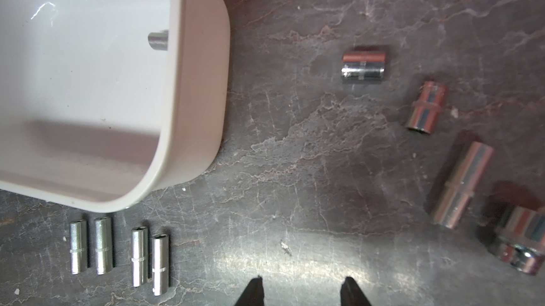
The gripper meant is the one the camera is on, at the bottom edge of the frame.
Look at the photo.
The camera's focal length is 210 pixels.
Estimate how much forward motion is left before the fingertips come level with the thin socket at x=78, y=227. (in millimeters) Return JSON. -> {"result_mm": 93}
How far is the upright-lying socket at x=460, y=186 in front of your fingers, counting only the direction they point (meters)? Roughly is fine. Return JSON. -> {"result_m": 0.04}
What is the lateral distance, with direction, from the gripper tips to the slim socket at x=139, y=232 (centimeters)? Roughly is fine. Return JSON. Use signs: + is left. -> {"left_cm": 14}
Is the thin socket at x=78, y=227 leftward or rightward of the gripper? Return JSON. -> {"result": "left"}
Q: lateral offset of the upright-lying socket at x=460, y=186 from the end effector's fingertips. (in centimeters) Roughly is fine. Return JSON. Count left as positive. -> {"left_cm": -9}
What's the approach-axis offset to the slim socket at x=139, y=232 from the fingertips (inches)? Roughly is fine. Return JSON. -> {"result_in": 3}
